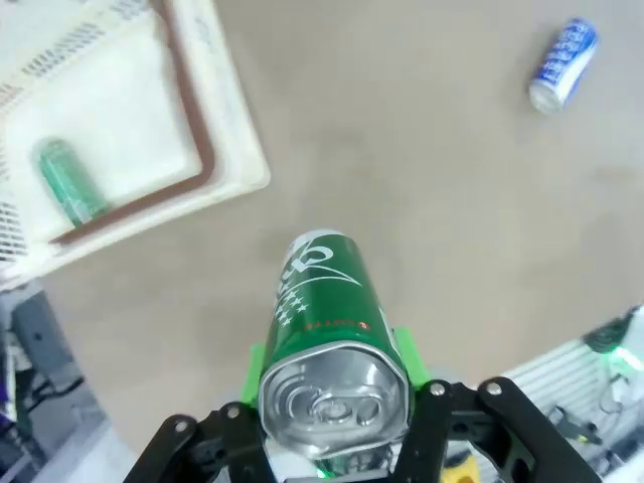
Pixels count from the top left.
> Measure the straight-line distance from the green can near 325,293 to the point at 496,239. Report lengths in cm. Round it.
36 cm.
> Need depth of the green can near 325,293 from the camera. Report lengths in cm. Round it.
13 cm.
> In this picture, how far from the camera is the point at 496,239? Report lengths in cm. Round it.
42 cm.
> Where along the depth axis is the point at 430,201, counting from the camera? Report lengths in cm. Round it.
41 cm.
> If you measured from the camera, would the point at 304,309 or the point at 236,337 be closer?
The point at 304,309.
